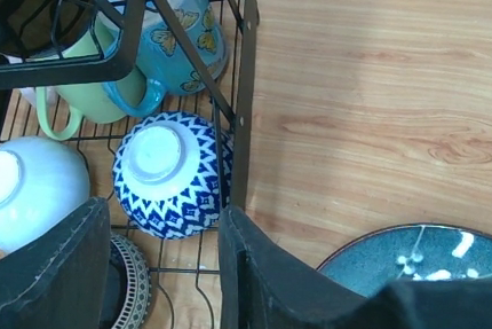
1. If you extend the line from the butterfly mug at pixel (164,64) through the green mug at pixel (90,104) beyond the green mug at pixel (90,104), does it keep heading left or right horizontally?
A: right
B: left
B
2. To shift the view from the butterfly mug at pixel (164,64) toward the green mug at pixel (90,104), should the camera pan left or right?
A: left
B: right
A
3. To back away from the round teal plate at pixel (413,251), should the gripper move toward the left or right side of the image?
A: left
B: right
A
